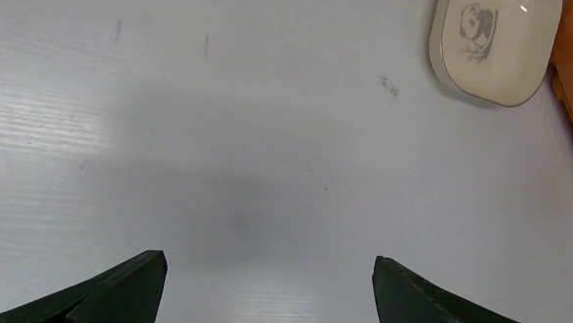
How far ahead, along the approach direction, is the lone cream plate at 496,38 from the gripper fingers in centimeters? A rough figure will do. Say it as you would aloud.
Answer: Thirty-two centimetres.
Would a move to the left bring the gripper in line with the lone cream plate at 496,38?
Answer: No.
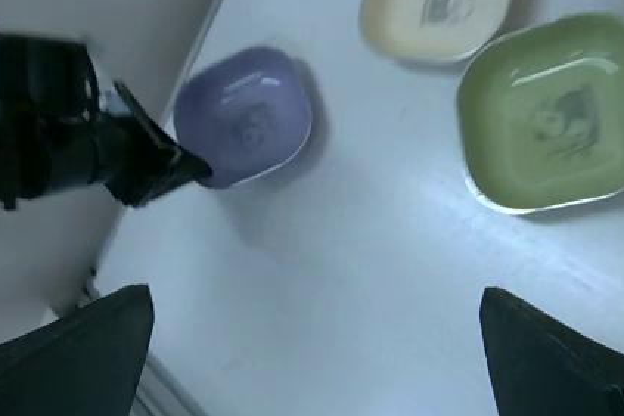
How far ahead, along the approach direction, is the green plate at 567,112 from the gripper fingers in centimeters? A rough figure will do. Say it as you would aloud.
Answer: Twenty-eight centimetres.
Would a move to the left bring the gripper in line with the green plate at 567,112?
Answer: No.
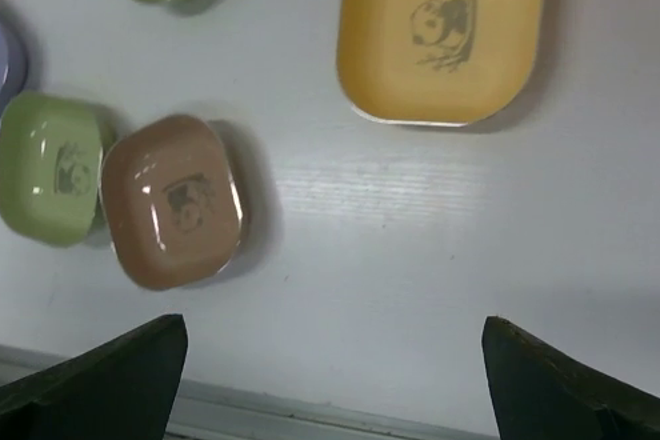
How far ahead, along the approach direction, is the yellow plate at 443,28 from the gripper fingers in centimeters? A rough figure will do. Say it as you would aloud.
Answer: Thirty centimetres.
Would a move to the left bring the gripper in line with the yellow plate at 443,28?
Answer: No.
